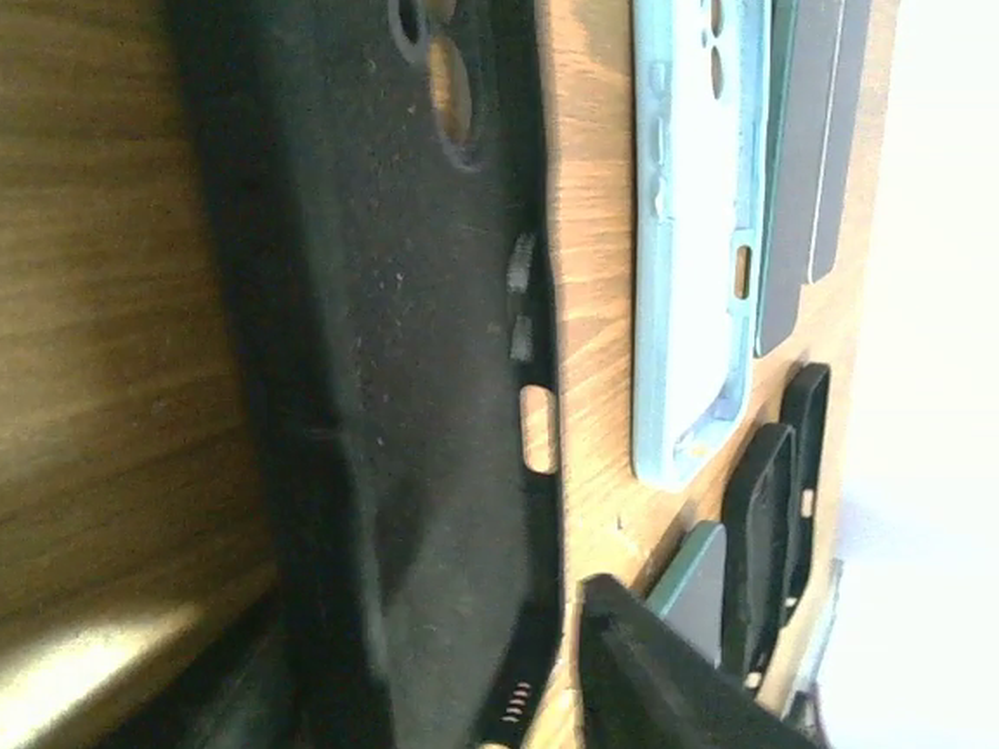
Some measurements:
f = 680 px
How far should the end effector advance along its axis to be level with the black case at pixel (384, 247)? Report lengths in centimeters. 1.9 centimeters
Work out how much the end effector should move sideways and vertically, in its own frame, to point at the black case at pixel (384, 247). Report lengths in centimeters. 0.8 centimeters left; 4.8 centimeters up
